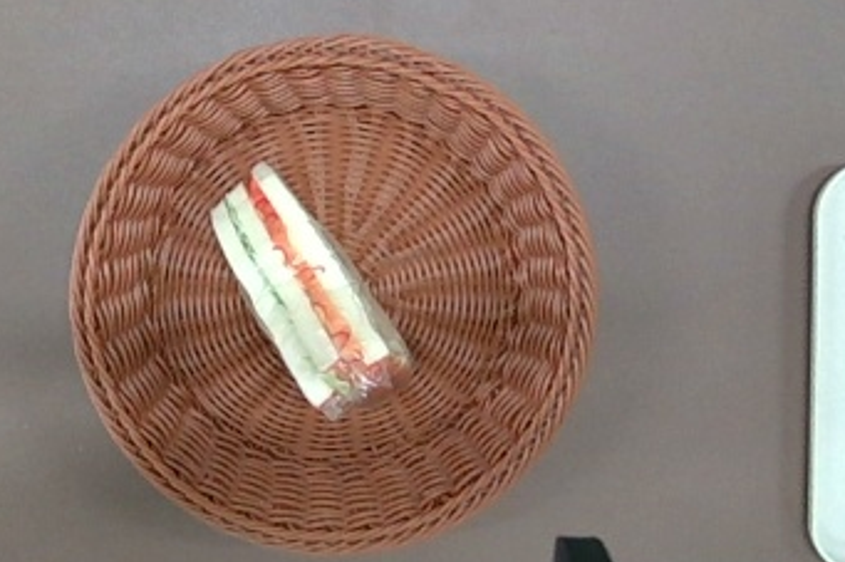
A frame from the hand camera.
<question>Which horizontal direction in the frame leads the sandwich to the round reddish-brown basket at pixel (144, 377)?</question>
<answer>left</answer>
<question>To be placed on the sandwich, does the round reddish-brown basket at pixel (144, 377) have to go down or up in the frame?</question>
<answer>up</answer>
<question>gripper goes 200 mm forward, fingertips short of the sandwich? Write 1 for yes and 0 for no.</question>
<answer>1</answer>
